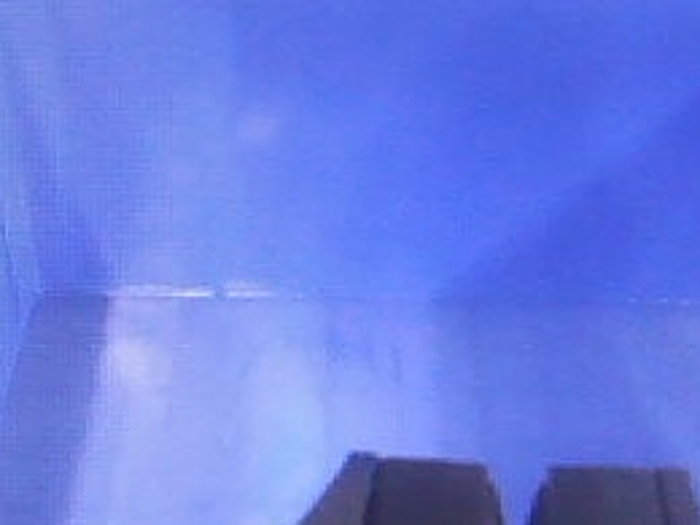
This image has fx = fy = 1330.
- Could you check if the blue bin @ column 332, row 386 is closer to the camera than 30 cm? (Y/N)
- N
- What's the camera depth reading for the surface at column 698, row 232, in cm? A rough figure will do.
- 55 cm
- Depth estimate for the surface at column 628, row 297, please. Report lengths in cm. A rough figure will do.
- 57 cm
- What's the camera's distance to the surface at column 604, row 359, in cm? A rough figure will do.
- 56 cm
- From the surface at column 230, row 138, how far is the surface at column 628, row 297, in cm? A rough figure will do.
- 19 cm
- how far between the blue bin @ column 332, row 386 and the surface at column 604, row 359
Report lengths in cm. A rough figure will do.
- 12 cm
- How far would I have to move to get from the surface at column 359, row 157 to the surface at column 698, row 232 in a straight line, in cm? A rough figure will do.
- 15 cm
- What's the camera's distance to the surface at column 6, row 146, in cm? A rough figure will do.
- 52 cm
